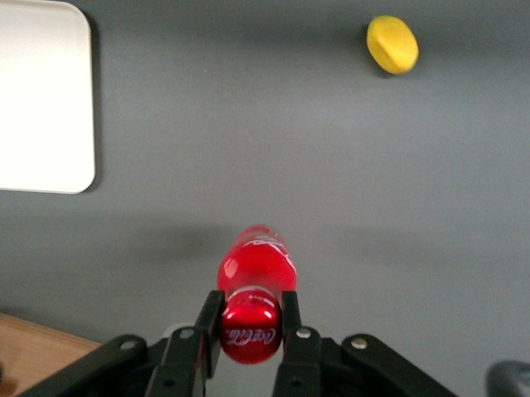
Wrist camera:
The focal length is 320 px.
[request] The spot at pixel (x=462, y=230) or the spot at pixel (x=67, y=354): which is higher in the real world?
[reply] the spot at pixel (x=67, y=354)
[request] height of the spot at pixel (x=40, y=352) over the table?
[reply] 3.7 centimetres
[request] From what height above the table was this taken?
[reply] 50.5 centimetres
